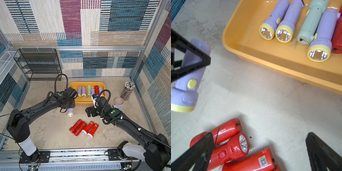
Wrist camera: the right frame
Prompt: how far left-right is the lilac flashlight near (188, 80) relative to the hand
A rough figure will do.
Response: 12 cm to the left

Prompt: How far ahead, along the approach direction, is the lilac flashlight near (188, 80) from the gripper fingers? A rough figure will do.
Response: About 8 cm

